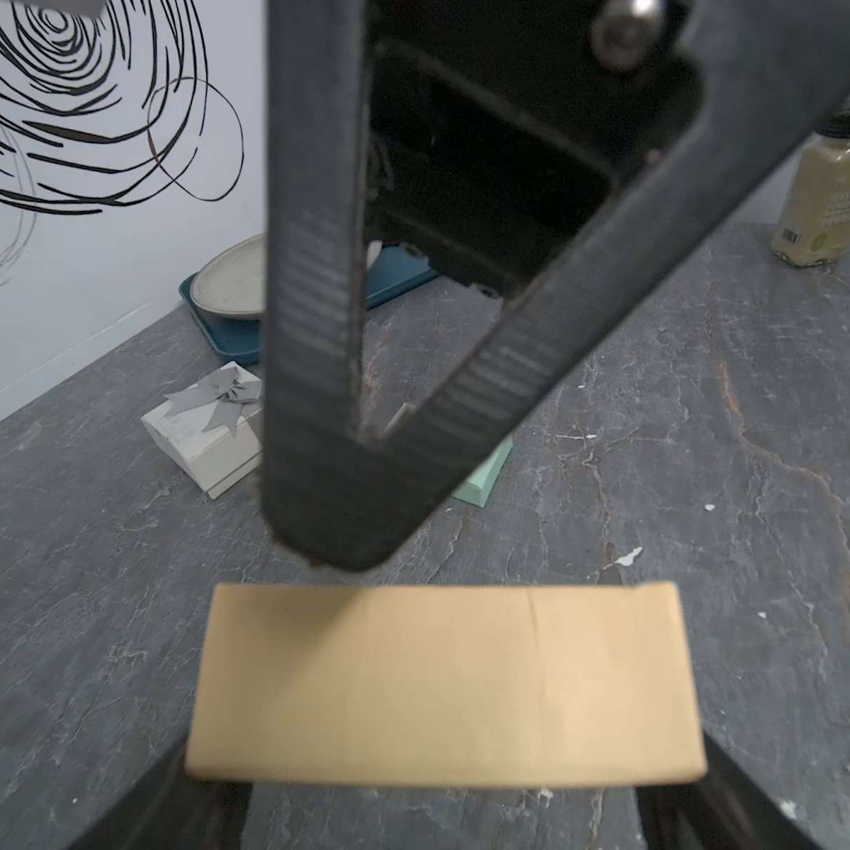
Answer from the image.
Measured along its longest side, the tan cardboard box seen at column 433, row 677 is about 78 mm.
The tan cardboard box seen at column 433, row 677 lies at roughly 74 mm from the camera.
